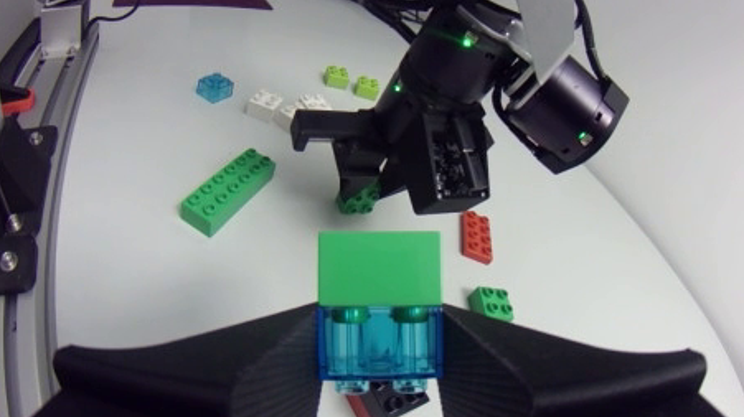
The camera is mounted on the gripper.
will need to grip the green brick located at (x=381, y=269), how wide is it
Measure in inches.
~0.8 in.
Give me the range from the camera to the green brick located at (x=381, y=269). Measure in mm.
~96 mm.
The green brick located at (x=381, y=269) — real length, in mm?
~32 mm.
